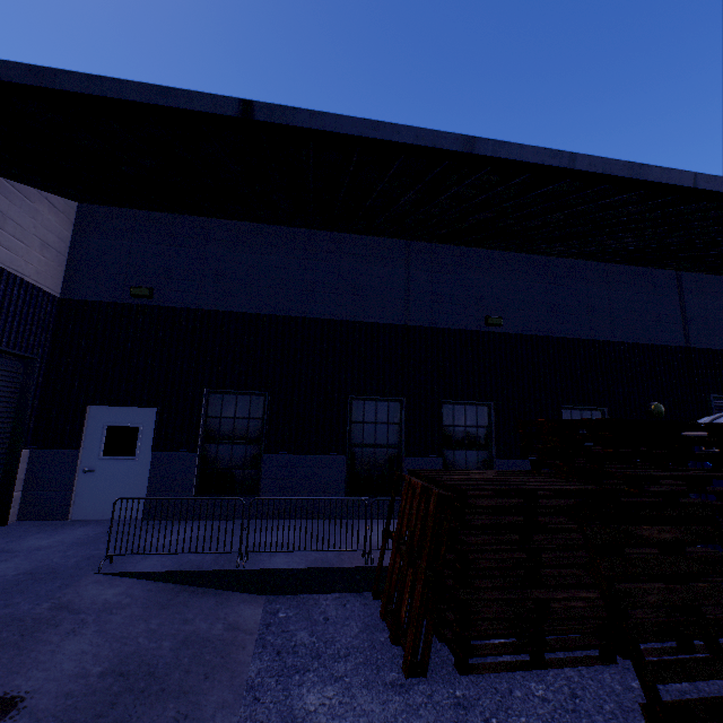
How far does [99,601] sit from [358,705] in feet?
11.4

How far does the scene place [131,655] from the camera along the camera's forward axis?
3.73 meters

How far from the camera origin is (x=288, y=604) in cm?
527

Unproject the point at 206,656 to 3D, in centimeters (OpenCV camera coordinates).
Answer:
(-168, 320, 392)

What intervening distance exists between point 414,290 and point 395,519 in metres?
6.01

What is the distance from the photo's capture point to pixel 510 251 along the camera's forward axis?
10.7 meters

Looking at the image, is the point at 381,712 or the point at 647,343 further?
the point at 647,343

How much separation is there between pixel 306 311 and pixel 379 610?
6.74m

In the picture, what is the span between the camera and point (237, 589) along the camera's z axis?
5484 millimetres

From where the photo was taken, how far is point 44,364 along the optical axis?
27.1ft

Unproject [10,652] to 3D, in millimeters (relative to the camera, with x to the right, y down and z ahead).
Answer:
(-3364, 2790, 3467)

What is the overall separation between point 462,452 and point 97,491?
8.76 meters

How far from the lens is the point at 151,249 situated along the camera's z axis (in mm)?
9148

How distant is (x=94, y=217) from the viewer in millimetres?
9062

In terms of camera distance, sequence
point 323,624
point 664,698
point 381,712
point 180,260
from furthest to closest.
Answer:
point 180,260
point 323,624
point 664,698
point 381,712

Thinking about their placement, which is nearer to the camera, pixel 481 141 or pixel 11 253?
pixel 481 141

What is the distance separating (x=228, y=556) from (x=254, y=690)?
109 inches

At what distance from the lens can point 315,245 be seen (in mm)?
9859

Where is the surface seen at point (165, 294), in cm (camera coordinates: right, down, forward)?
(-488, -167, 901)

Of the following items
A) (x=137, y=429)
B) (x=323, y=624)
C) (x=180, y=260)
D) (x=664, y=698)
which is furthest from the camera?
(x=180, y=260)

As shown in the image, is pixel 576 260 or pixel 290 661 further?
pixel 576 260

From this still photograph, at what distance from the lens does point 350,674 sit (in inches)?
150

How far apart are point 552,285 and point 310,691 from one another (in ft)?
36.3
